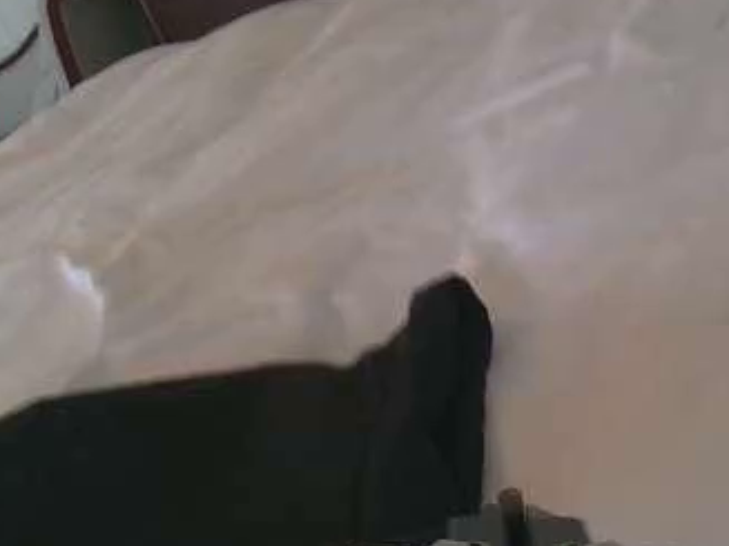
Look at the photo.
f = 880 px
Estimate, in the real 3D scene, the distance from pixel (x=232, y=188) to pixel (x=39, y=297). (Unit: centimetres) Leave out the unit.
16.2

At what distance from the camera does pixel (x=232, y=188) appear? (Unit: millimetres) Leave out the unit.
693

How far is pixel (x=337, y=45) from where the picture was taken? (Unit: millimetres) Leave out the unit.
1086

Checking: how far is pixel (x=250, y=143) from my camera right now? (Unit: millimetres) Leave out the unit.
784

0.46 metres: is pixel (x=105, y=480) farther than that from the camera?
no

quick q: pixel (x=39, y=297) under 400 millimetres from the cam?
no

